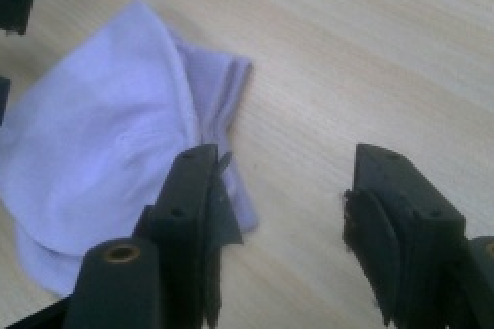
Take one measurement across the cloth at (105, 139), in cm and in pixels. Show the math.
True size ≈ 9.7 cm
Endpoints: (16, 220), (206, 49)
Size in pixels = √((206 − 16)² + (220 − 49)²) = 256 px
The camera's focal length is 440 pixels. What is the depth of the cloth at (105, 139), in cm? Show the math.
Distance = focal length × true size ÷ size in pixels = 440 × 9.7 ÷ 256 = 16.7 cm
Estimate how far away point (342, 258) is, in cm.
13.8
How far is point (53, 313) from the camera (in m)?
0.06
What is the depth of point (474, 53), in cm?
15.0
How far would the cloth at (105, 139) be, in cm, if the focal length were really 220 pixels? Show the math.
Distance = focal length × true size ÷ size in pixels = 220 × 9.7 ÷ 256 = 8.3 cm
